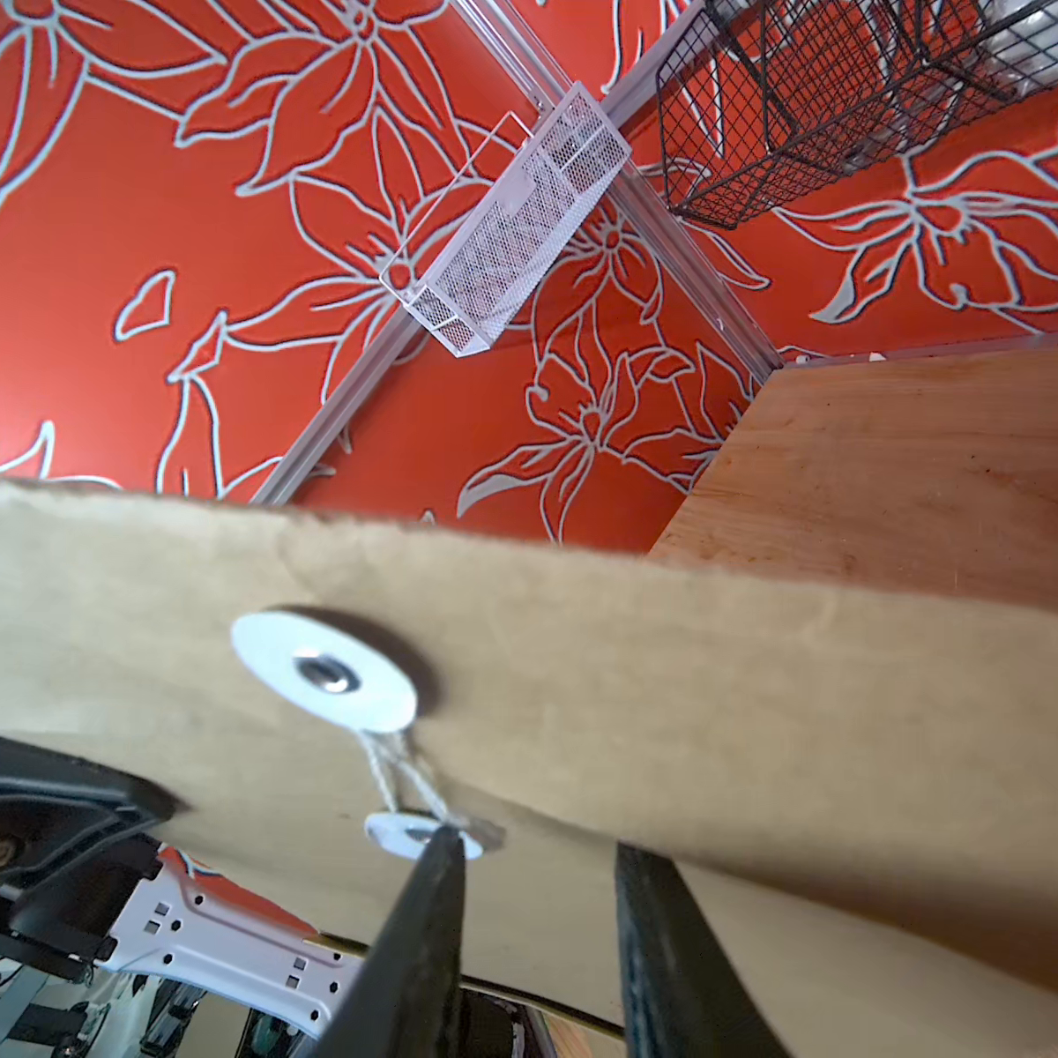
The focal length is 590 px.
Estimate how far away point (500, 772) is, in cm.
8.7
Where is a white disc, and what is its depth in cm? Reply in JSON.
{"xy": [338, 677], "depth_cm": 7.5}
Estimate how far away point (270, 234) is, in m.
0.64
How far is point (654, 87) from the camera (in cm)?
60.3
